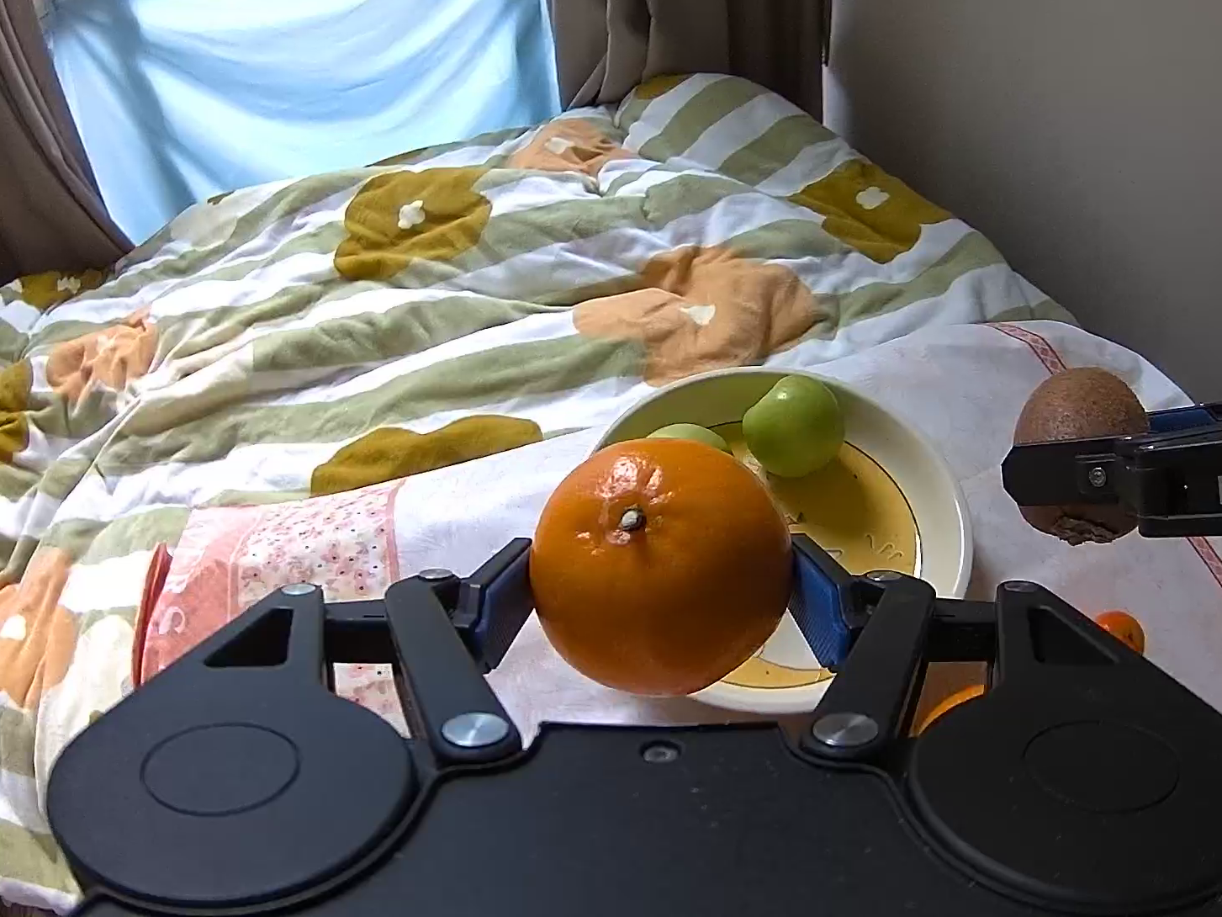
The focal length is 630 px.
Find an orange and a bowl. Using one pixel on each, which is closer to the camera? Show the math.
Orange: at (663, 546), depth: about 11.8 cm
Bowl: at (887, 500), depth: about 32.4 cm
Compare the depths: 11.8 < 32.4
Answer: orange
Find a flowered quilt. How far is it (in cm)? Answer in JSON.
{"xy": [434, 307], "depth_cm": 74.8}
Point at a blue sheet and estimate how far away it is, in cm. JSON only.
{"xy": [392, 26], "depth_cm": 110.4}
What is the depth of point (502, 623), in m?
0.113
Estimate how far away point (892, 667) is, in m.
0.074
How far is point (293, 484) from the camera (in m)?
0.593
